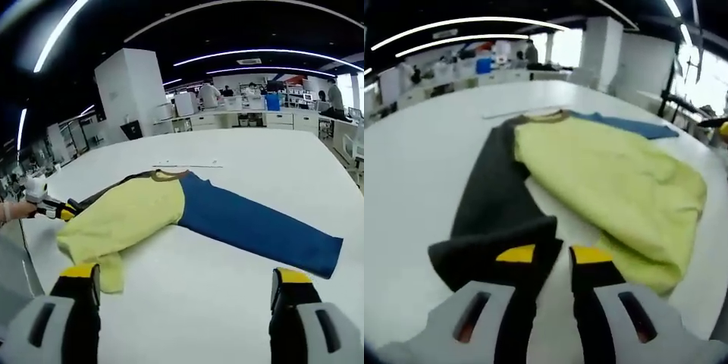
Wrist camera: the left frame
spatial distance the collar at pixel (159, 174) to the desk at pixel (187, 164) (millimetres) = 113
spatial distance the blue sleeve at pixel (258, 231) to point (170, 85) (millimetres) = 6975
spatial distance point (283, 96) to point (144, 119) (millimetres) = 4836
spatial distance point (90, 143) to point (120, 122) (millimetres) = 3267
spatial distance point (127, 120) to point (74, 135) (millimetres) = 3648
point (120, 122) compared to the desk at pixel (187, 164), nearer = desk at pixel (187, 164)
